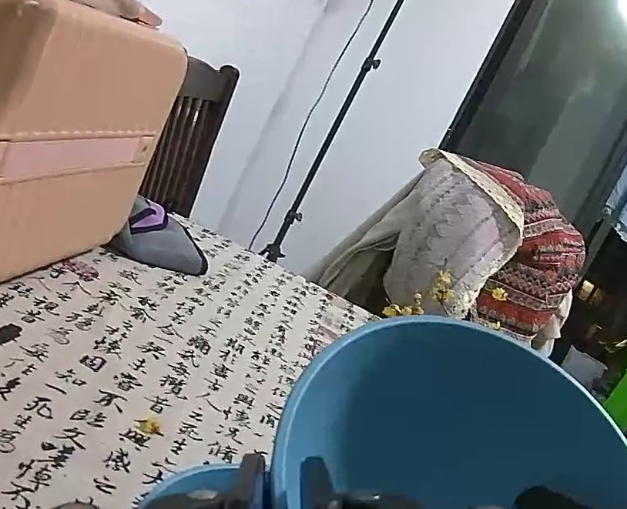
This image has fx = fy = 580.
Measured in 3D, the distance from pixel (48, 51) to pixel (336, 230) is one hundred seventy-five centimetres.
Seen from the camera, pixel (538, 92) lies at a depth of two hundred fourteen centimetres.
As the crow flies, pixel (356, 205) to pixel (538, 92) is ninety centimetres.
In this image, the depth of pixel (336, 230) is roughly two hundred seven centimetres.
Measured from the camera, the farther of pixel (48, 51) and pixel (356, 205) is pixel (356, 205).
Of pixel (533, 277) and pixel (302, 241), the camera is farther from pixel (302, 241).
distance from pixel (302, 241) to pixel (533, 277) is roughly ninety-six centimetres
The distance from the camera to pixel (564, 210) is two hundred twenty-three centimetres.
